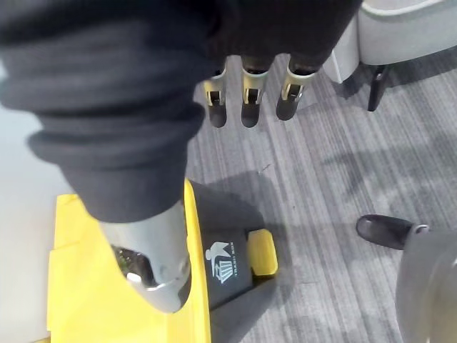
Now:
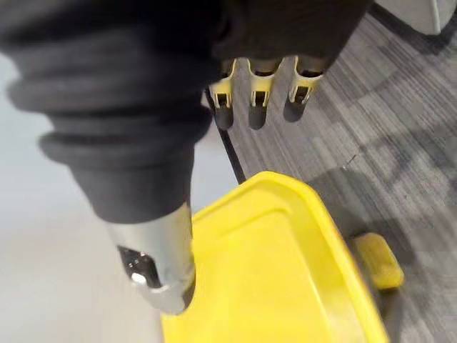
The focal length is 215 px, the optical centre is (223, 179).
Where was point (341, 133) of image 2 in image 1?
[264, 144]
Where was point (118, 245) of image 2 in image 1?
on the gripper
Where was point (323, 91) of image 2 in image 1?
[260, 103]
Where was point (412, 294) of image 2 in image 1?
[281, 283]
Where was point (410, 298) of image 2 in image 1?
[279, 286]
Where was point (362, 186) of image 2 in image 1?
[267, 192]
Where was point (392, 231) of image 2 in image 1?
[278, 232]
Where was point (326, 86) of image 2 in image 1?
[264, 99]
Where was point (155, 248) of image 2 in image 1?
on the gripper
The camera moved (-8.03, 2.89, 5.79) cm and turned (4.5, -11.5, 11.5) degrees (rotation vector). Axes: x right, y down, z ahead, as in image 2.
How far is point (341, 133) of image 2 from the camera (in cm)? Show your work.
In image 1: (264, 144)
Lens distortion: small
With the camera's turn undone = (264, 144) rotated by (-4.5, 11.5, -11.5) degrees = (303, 147)
Disparity in x = 303 - 341 = -38 px
Pixels from centre = 303 - 223 = 80 px
Depth = (focal length * move right - pixels from centre * move ahead) / disparity = (215 * (-8.03) - 80 * 5.79) / (-38) = (-1726.45 - 463.2) / (-38) = -2189.65 / (-38) = 57.6 cm
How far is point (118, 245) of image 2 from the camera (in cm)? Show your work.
In image 1: it moves with the camera, so can't triangulate
Estimated depth ~ 6.5 cm
